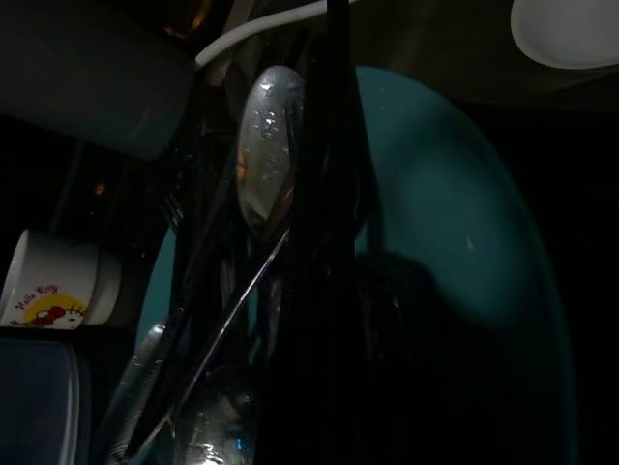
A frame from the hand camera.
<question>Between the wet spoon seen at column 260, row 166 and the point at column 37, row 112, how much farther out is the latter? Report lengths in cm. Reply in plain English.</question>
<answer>The point at column 37, row 112 sits deeper in the scene than the wet spoon seen at column 260, row 166, by 16.6 cm.</answer>
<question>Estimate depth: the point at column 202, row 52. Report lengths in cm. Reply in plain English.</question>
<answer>The camera's distance to the point at column 202, row 52 comes out to 37.8 cm.</answer>
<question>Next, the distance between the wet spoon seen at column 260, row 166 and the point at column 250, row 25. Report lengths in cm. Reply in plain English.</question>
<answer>The point at column 250, row 25 lies at a distance from the wet spoon seen at column 260, row 166 of about 27.9 cm.</answer>
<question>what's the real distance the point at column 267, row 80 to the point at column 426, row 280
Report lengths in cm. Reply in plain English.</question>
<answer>The vector from the point at column 267, row 80 to the point at column 426, row 280 has a length of 8.8 cm.</answer>
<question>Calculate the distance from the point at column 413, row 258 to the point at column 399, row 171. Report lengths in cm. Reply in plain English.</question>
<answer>Taking depth into account, the point at column 413, row 258 and the point at column 399, row 171 are 2.3 cm apart.</answer>
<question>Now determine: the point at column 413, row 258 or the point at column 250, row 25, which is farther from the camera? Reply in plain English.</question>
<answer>In this photo, of the point at column 413, row 258 and the point at column 250, row 25, the more distant one is the point at column 250, row 25.</answer>
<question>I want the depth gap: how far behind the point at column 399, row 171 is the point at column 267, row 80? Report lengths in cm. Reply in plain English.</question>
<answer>The camera's distance to the point at column 267, row 80 is greater than its distance to the point at column 399, row 171 by 3.2 cm.</answer>
